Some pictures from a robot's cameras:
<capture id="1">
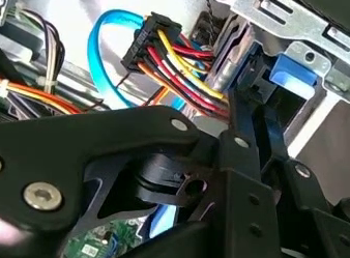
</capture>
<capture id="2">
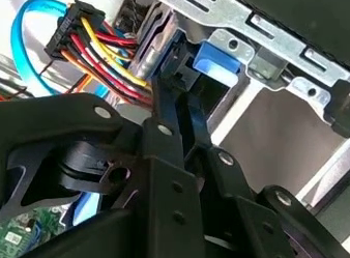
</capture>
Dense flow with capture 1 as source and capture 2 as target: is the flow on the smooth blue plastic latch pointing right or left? left
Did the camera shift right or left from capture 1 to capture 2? right
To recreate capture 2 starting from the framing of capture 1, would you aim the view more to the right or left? right
